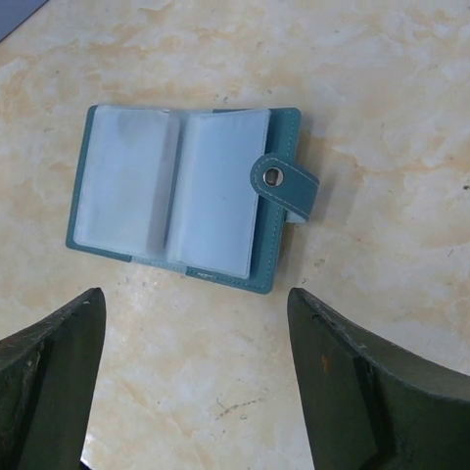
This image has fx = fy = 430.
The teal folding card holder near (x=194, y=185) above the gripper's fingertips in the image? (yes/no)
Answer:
Yes.
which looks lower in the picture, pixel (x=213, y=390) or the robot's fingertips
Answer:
Pixel (x=213, y=390).
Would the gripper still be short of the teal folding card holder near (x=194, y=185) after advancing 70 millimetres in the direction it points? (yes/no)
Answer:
Yes.
